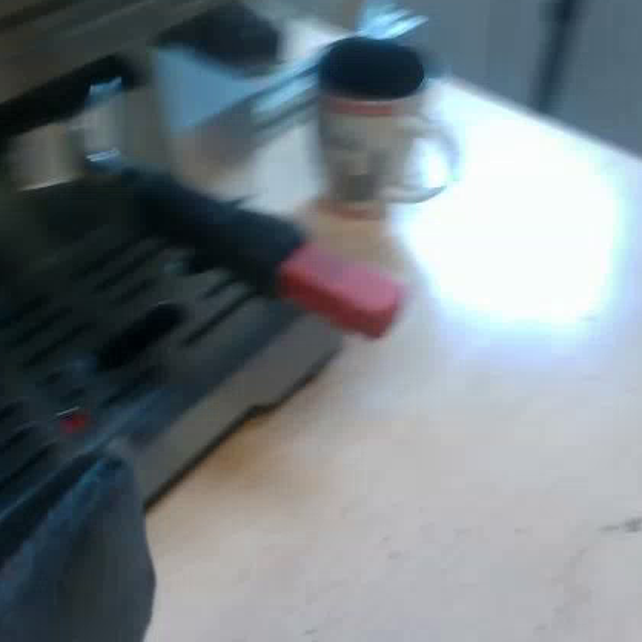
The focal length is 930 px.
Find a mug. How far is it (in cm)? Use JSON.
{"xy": [375, 82], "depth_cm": 61.5}
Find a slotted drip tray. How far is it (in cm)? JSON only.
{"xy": [126, 330], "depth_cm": 45.0}
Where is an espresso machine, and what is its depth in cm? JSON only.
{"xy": [62, 323], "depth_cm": 45.1}
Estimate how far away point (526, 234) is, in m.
0.63
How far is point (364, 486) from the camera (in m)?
0.46
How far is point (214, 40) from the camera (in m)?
0.76
